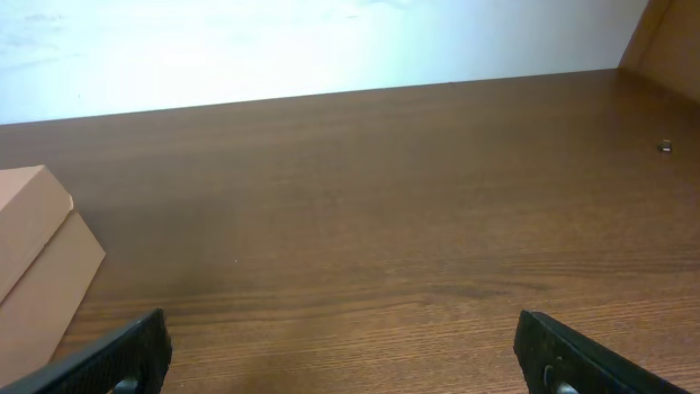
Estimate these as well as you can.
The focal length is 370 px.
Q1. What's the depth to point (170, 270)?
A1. approx. 317 mm

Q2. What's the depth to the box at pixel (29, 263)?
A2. approx. 243 mm

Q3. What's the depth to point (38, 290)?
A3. approx. 251 mm

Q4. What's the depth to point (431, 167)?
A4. approx. 423 mm

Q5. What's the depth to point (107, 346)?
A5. approx. 71 mm

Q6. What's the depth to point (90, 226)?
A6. approx. 368 mm

